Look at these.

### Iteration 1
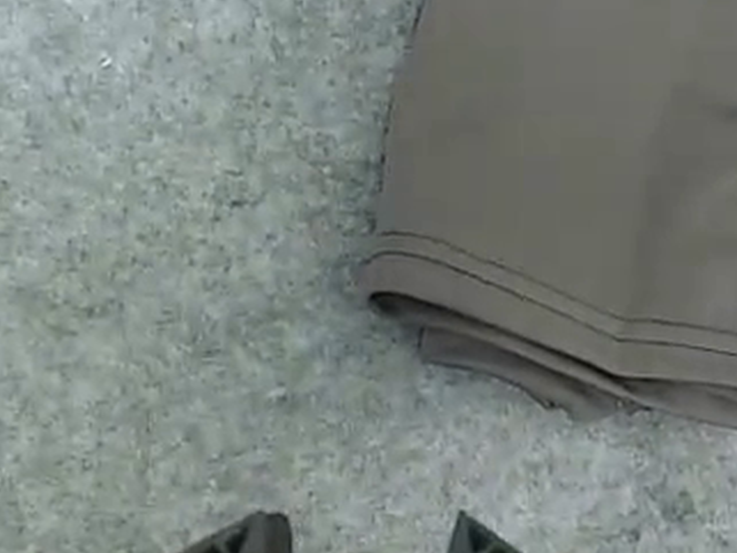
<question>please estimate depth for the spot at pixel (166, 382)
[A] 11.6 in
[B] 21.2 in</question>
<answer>A</answer>

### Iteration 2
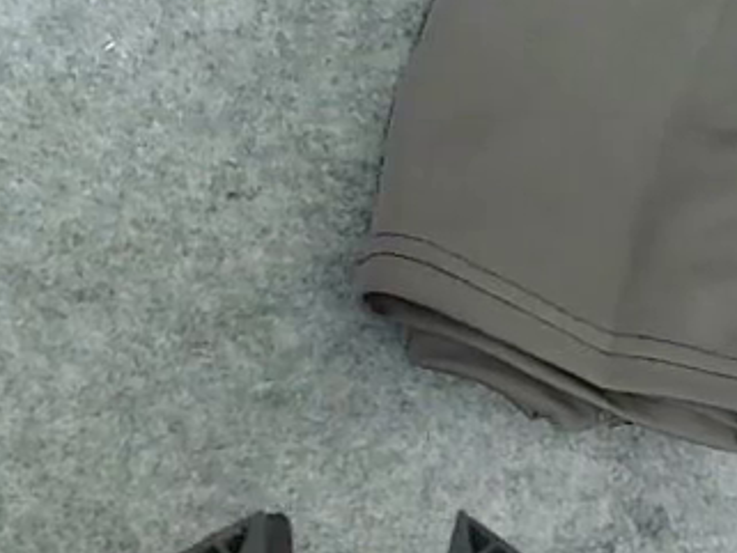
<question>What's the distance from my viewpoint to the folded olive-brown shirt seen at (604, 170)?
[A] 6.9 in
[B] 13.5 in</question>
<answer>B</answer>
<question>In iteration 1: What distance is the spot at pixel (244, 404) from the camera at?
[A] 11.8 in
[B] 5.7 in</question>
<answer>A</answer>

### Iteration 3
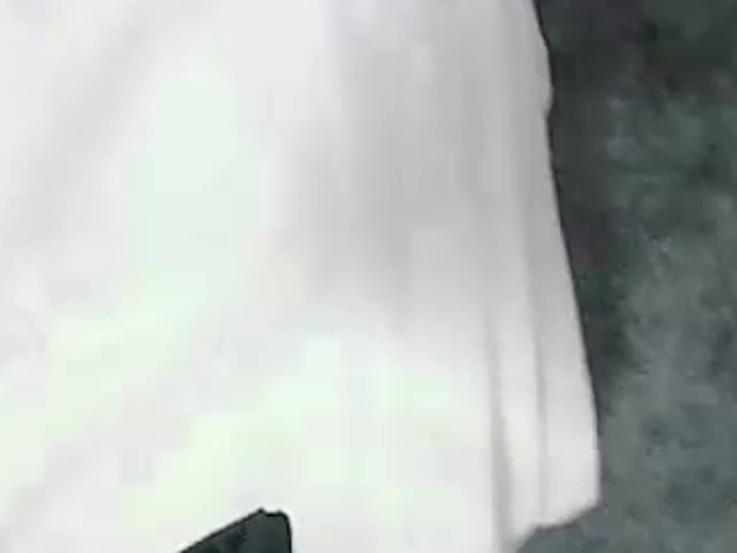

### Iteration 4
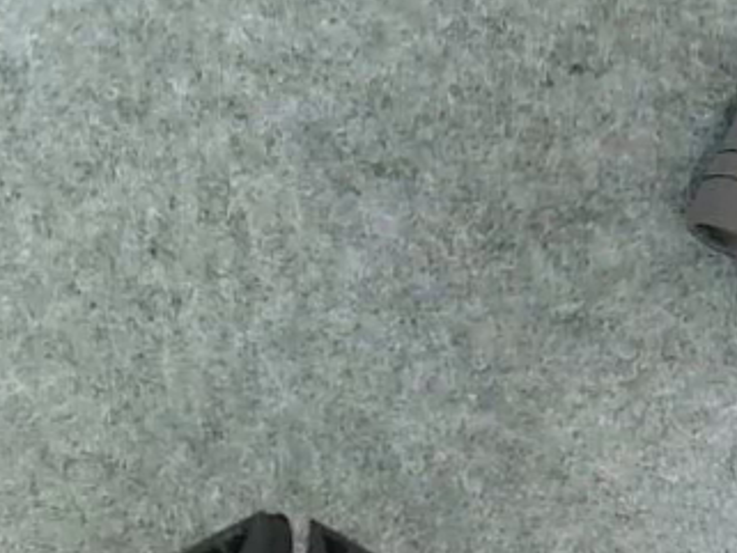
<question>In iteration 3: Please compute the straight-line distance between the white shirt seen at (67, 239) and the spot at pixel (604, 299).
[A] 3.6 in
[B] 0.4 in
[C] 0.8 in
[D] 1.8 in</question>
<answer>A</answer>

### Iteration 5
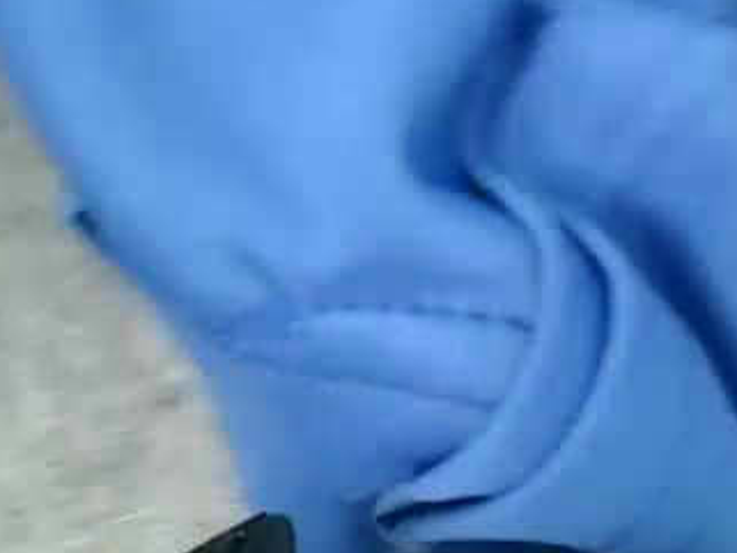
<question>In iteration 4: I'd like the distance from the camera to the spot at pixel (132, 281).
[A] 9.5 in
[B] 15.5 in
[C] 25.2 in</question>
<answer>A</answer>
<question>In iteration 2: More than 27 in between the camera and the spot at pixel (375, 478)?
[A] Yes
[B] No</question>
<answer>B</answer>
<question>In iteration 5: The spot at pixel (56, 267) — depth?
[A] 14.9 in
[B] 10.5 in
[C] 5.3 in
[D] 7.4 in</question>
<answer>C</answer>
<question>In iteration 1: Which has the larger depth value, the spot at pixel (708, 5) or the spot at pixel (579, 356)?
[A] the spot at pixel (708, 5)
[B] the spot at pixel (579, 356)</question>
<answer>A</answer>
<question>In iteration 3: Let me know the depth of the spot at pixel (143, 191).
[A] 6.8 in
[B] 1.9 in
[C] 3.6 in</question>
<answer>A</answer>
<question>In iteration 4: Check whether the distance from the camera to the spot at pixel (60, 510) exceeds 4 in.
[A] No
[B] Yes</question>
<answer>B</answer>
